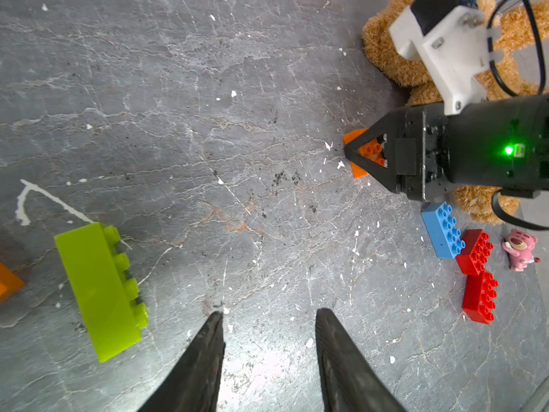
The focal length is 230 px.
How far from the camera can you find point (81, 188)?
0.15 metres

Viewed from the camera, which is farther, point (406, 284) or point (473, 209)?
point (473, 209)

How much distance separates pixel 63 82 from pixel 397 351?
37.3cm

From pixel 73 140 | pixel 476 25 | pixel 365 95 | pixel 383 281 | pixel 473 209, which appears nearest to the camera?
pixel 73 140

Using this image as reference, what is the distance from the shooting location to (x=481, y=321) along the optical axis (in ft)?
1.07

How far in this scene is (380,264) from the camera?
26.8 centimetres

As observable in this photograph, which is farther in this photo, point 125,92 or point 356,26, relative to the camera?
point 356,26

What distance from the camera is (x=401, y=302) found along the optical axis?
0.28 m

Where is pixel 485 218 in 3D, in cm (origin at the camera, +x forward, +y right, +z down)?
(32.2, 29.1, 1.5)

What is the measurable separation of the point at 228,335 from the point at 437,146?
20.9 cm

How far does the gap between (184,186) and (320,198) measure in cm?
13.4

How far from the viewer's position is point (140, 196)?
0.532ft

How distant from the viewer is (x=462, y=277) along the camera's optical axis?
344 millimetres

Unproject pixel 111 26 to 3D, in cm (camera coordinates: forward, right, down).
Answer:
(16.6, -12.3, -12.6)

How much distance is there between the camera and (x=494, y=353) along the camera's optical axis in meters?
0.35

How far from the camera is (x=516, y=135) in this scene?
5.54 inches

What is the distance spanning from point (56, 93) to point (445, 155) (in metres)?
0.28
